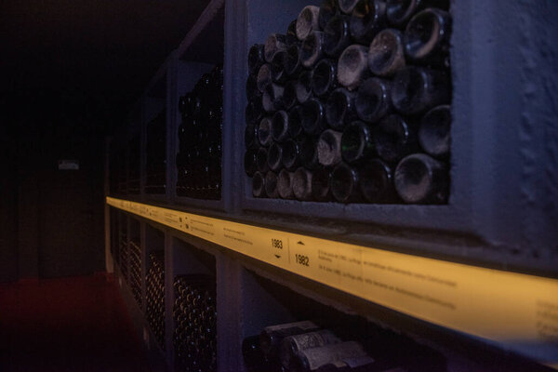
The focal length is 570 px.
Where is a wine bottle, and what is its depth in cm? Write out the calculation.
Pixel: (419, 90)
Opposite edges: (391, 95), (449, 85)
Apparent size = √((449 - 391)² + (95 - 85)²) = 59 px
Real size ≈ 8.5 cm
Distance = focal length · real size / apparent size = 570 · 8.5 / 59 = 82.1 cm
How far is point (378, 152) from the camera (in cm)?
88.3
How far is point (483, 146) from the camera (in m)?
0.750
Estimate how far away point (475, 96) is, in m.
0.756
